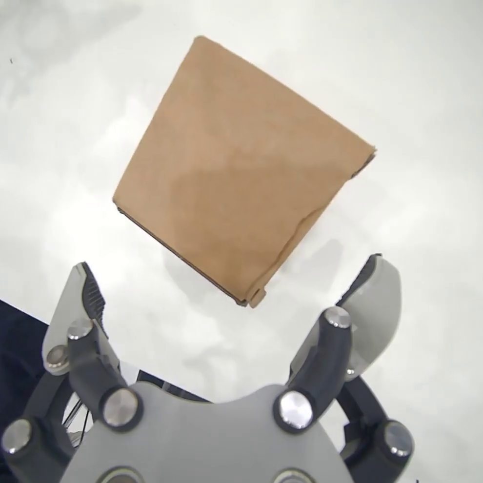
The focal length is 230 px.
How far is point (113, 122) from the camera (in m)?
0.185
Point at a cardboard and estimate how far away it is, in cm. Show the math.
Pixel: (236, 165)
Opposite edges: (174, 253), (289, 90)
Size in the image = sqrt((289 - 174)^2 + (253 - 90)^2) = 199 px
Physical size ≈ 8.3 cm
Distance from the camera = focal length * physical size / size in the image = 230 * 8.3 / 199 = 9.6 cm
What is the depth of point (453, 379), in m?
0.168
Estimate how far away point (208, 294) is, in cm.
20.4
